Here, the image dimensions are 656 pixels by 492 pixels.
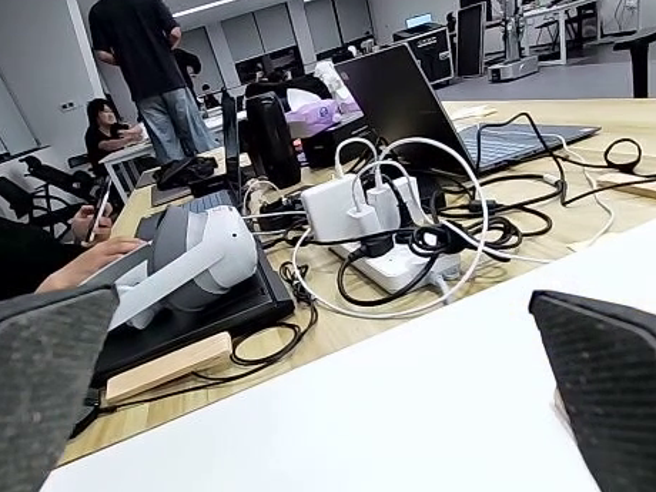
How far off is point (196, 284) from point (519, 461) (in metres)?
0.335

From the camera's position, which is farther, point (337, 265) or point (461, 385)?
point (337, 265)

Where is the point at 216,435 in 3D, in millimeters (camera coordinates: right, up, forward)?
(-88, -148, 323)

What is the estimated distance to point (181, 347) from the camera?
44.1cm

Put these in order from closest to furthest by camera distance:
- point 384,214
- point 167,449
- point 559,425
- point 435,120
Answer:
1. point 559,425
2. point 167,449
3. point 384,214
4. point 435,120

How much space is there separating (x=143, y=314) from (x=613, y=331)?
46.8 cm

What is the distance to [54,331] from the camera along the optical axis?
0.069 meters

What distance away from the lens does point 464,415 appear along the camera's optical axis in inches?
11.04

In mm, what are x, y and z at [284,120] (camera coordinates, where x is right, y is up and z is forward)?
(-102, 291, 1041)

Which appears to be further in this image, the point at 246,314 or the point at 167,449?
the point at 246,314

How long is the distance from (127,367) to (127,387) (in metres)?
0.033

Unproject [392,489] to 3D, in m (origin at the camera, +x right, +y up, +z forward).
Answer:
(0.038, -0.144, 0.243)

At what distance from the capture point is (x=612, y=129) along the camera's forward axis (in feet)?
2.592

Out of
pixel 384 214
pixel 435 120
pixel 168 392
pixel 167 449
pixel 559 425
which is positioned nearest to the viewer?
pixel 559 425

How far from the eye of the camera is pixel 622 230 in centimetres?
46.8

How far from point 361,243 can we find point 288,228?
245mm

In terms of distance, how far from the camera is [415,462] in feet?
0.841

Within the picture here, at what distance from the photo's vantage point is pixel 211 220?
486 millimetres

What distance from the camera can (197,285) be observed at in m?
0.448

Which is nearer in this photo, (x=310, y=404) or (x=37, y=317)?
(x=37, y=317)

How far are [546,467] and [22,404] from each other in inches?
10.27

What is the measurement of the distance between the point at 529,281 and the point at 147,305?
1.217 ft

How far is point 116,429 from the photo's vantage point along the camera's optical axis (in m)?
0.370
